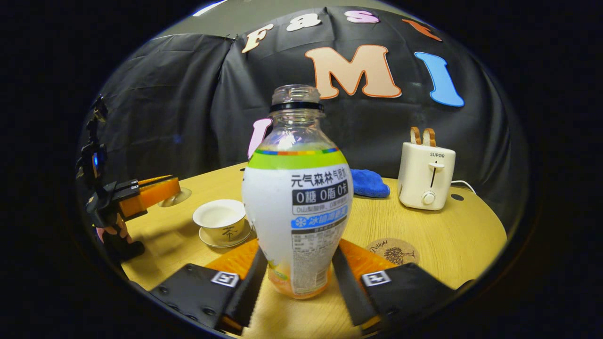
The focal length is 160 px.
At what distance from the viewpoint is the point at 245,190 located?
74 mm

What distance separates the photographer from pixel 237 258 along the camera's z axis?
0.091 meters

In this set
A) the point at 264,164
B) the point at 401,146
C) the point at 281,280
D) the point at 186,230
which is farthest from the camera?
the point at 401,146

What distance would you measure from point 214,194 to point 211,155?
571mm

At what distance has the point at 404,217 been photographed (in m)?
0.207

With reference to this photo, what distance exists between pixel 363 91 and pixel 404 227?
43.5cm

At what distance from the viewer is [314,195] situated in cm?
6.6

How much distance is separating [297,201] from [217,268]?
0.270 feet

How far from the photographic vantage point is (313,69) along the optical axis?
1.456 feet

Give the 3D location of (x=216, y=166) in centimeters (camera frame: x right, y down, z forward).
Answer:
(-53.2, -5.2, 84.3)

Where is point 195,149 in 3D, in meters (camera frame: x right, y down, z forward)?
(-0.620, -0.164, 0.717)

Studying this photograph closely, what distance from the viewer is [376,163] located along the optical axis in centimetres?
43.7

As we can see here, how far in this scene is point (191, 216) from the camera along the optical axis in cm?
23.9

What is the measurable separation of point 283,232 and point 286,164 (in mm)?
38

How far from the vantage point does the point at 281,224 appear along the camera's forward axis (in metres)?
0.068

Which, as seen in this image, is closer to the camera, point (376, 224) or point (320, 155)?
point (320, 155)

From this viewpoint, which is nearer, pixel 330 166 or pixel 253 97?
pixel 330 166

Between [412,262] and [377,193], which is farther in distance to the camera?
[377,193]

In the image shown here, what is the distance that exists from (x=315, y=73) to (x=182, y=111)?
78.0 cm

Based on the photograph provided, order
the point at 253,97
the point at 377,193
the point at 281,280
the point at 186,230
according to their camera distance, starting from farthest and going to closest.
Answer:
the point at 253,97
the point at 377,193
the point at 186,230
the point at 281,280

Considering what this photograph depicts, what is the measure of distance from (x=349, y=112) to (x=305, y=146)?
1.454 feet

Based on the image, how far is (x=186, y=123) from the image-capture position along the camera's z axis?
663 mm

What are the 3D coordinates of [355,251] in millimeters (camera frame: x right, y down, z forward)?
(43, 71, 102)
